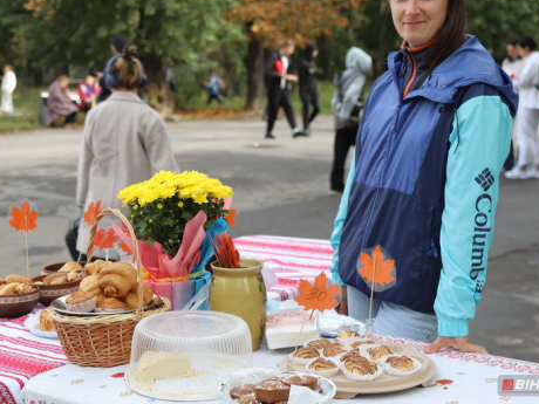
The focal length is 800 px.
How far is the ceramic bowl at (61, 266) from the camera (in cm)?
323.8
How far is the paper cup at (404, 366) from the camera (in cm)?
206.4
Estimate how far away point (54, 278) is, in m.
3.006
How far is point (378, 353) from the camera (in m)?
2.182
